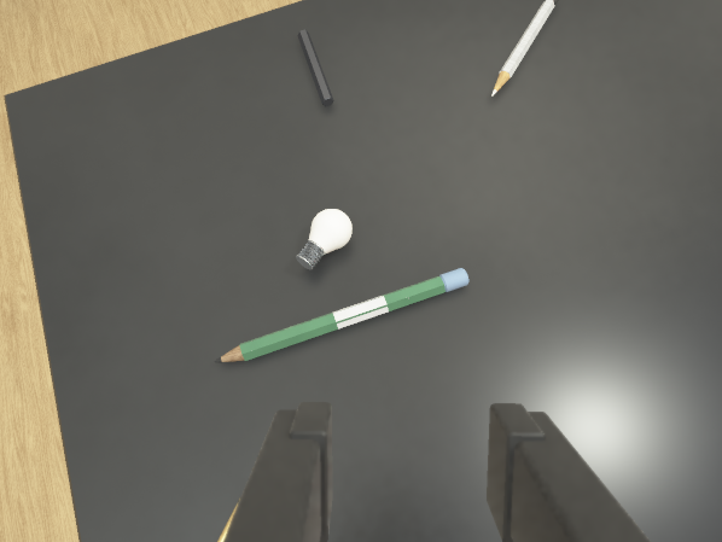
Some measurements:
true distance the pencil at (347, 316) to the bulb at (325, 237):
46 millimetres
true distance the spot at pixel (400, 483) to the spot at pixel (365, 25):
315 millimetres
true distance the spot at pixel (663, 76) to the spot at pixel (414, 232):
208 millimetres
true distance the spot at pixel (25, 76) to the spot at pixel (266, 391):
1734 millimetres
viewer distance to the spot at pixel (365, 25):
400 millimetres
